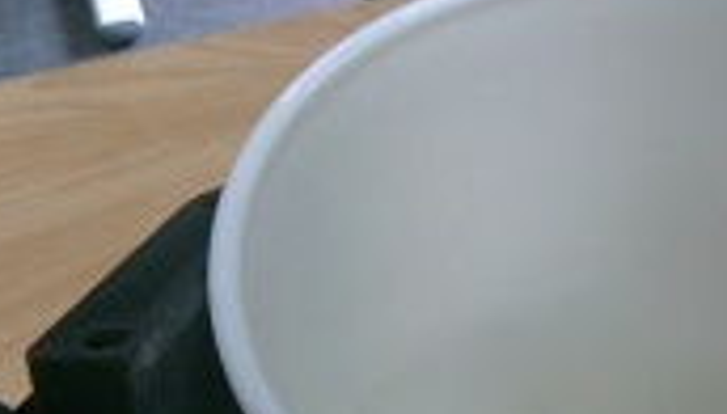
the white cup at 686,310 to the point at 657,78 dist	3.3 cm
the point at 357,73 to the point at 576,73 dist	2.3 cm
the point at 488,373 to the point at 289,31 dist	28.8 cm
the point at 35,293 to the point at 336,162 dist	22.6 cm
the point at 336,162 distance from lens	8.5 cm
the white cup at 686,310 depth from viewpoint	10.8 cm
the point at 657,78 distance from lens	9.0 cm
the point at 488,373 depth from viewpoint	11.4 cm
